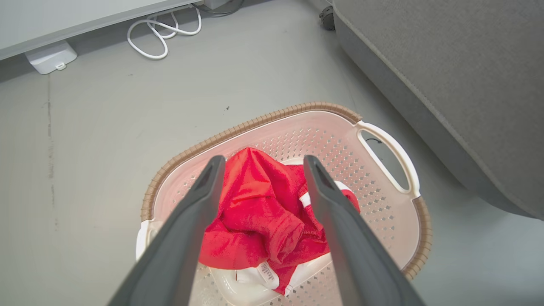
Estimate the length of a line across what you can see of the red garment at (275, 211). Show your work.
Physical size: about 13.7 cm
Edges: (257, 265), (292, 165)
Size in pixels = sqrt((292 - 257)^2 + (265 - 165)^2) = 106 px
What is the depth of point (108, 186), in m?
0.367
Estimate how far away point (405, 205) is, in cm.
23.7
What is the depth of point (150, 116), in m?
0.435
